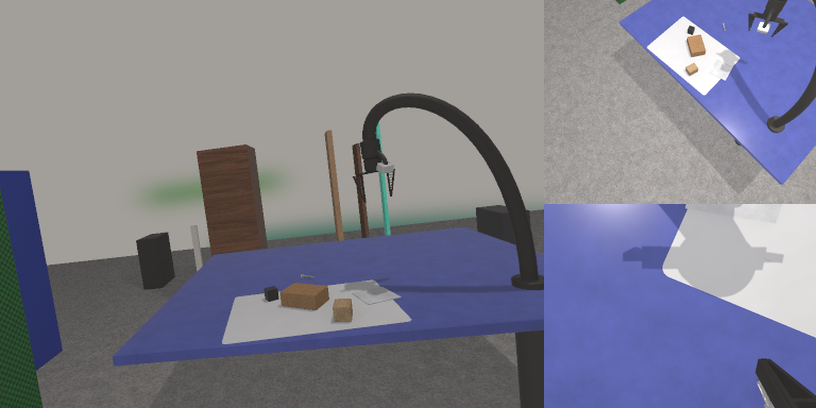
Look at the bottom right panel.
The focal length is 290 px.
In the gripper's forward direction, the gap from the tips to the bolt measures 25.9 centimetres.
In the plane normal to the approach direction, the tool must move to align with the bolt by 19.9 centimetres right and 25.0 centimetres down.
